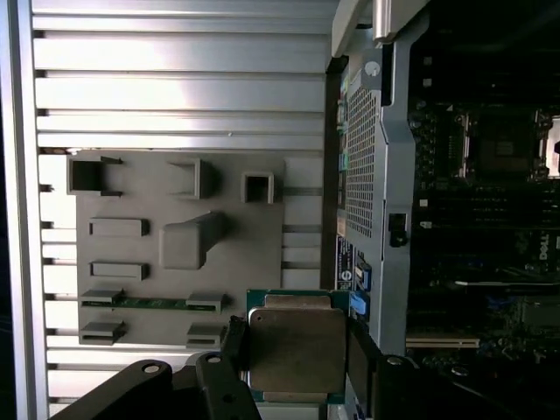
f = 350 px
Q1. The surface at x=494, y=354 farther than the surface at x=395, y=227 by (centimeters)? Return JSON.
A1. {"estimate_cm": 15.9}

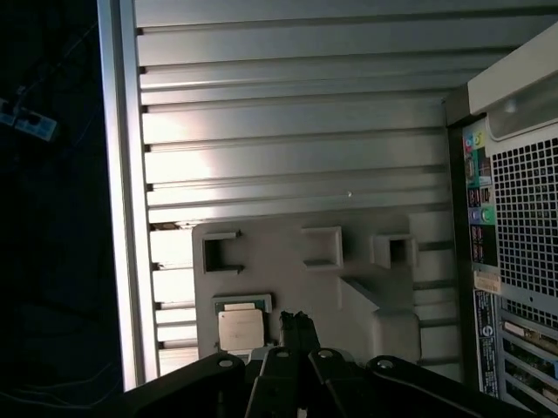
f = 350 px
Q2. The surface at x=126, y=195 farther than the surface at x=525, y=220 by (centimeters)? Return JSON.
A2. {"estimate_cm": 8.5}

